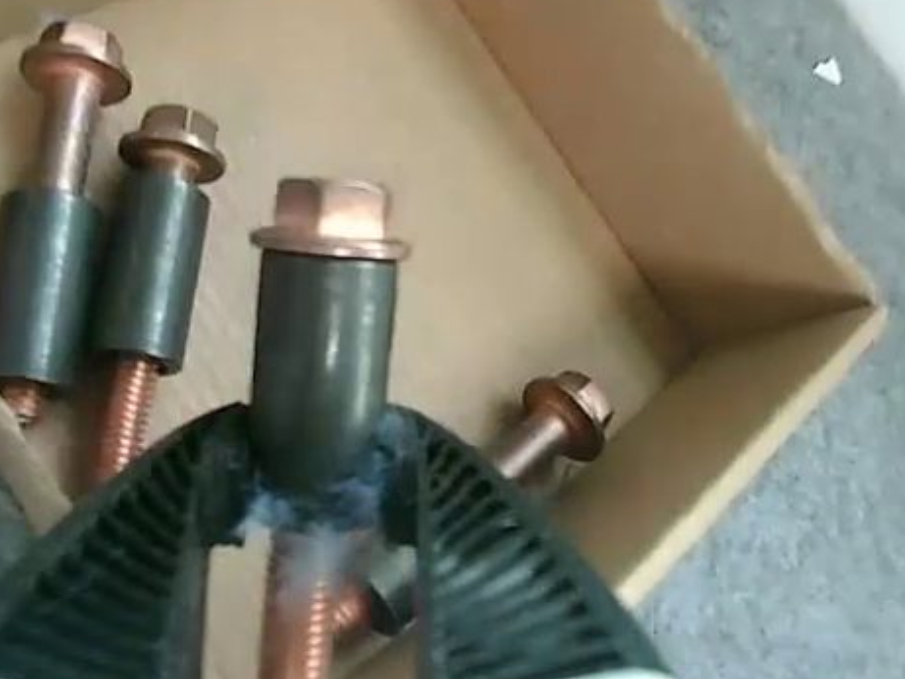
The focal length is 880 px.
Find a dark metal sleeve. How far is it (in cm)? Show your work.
Pixel: (36, 307)
Endpoints: (22, 377), (55, 191)
Apparent span = √((55 − 22)² + (377 − 191)²) = 189 px
Real span ≈ 3.3 cm
Distance = focal length × real span / apparent span = 880 × 3.3 / 189 = 15.4 cm
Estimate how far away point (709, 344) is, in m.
0.214
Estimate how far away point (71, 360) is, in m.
0.148
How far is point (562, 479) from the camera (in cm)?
18.9
